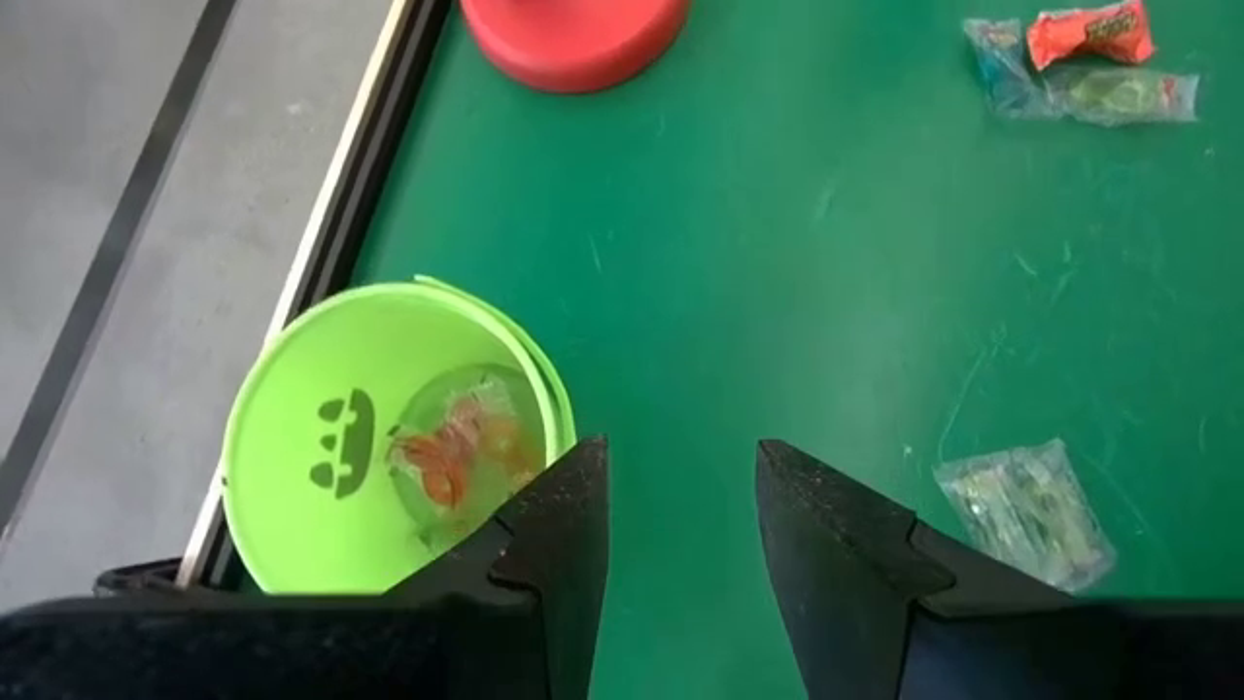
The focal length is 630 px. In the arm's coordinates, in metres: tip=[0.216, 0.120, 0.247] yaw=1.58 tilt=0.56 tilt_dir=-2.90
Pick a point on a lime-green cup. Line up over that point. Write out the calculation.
Lime-green cup: pixel (321, 527)
Spot straight below the gripper: (709, 474)
Offset right in the image ≈ -0.187 m
Offset up in the image ≈ -0.026 m
Image right, in the arm's axes = (cos(yaw), sin(yaw)) = (cos(1.58), sin(1.58)) = (-0.009, 1.000)
Image up, in the arm's axes = (-sin(yaw), cos(yaw)) = (-1.000, -0.009)
Move = offset right * image right + offset up * image up = -0.187 * (-0.009, 1.000) + (-0.026) * (-1.000, -0.009) = (0.028, -0.187) m
Goal = tip + move = (0.216, 0.120) + (0.028, -0.187) = (0.244, -0.067) m
Length of the move = sqrt(0.028^2 + (-0.187)^2) = 0.189 m
Lined up to begin with (within 0.02 m)? 0.189 >= 0.02, so no
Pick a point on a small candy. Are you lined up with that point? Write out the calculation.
Small candy: pixel (1108, 30)
Spot straight below the gripper: (709, 474)
Offset right in the image ≈ 0.225 m
Offset up in the image ≈ 0.241 m
Image right, in the arm's axes = (cos(yaw), sin(yaw)) = (cos(1.58), sin(1.58)) = (-0.009, 1.000)
Image up, in the arm's axes = (-sin(yaw), cos(yaw)) = (-1.000, -0.009)
Move = offset right * image right + offset up * image up = 0.225 * (-0.009, 1.000) + 0.241 * (-1.000, -0.009) = (-0.243, 0.223) m
Goal = tip + move = (0.216, 0.120) + (-0.243, 0.223) = (-0.027, 0.343) m
Length of the move = sqrt((-0.243)^2 + 0.223^2) = 0.330 m
Lined up (within 0.02 m)? 0.330 >= 0.02, so no
